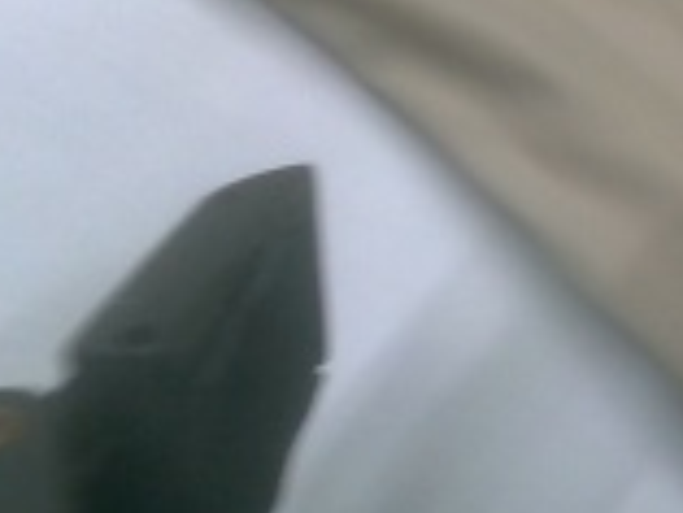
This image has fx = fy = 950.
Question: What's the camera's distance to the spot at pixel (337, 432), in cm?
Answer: 13 cm.

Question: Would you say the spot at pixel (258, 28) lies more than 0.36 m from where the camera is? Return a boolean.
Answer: False

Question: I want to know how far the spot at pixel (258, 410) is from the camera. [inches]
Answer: 3 in.

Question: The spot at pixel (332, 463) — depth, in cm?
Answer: 12 cm.

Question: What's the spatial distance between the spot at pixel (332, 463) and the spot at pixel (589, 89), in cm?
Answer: 7 cm.

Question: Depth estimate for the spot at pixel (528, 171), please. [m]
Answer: 0.14 m.

